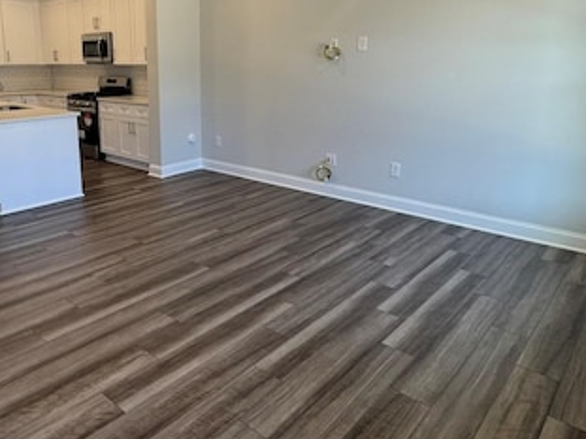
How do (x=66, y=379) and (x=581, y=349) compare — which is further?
(x=581, y=349)

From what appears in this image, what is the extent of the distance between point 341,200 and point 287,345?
2575 mm

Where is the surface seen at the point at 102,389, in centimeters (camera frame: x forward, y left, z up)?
(212, 87, -74)

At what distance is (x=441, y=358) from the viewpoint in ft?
8.47

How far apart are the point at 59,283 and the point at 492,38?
143 inches

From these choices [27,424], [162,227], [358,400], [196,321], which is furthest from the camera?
[162,227]

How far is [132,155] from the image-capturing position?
592cm

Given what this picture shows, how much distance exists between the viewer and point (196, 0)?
531 centimetres

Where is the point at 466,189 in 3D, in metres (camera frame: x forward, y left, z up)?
(4.30, -1.37, 0.30)

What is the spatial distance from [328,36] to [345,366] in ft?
10.7

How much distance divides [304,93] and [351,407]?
3.43m

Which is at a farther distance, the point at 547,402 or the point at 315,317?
the point at 315,317

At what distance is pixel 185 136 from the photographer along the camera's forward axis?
570cm

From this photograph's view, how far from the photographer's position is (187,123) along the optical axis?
568cm

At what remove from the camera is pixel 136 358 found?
233 cm

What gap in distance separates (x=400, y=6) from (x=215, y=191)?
2533 mm

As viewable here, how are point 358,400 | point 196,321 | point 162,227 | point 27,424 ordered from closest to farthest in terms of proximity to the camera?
point 27,424 < point 358,400 < point 196,321 < point 162,227

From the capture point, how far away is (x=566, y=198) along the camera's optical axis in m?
3.91

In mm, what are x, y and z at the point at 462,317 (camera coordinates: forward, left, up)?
(2957, -879, -503)

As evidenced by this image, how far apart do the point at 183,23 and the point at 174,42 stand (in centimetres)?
27

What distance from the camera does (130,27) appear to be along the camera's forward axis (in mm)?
5638

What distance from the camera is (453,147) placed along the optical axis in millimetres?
4249

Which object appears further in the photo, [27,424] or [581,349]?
[581,349]
